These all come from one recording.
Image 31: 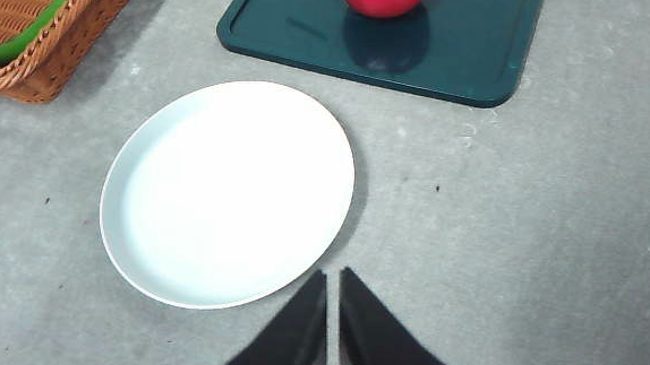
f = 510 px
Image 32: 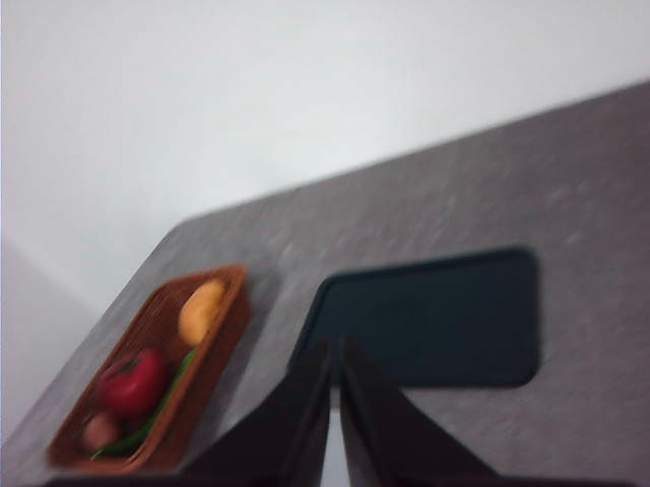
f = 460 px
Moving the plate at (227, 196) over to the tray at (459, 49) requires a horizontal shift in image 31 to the right.
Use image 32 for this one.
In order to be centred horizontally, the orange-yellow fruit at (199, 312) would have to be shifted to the right.
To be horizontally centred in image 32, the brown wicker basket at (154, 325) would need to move right.
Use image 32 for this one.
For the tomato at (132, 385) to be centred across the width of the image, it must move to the right.
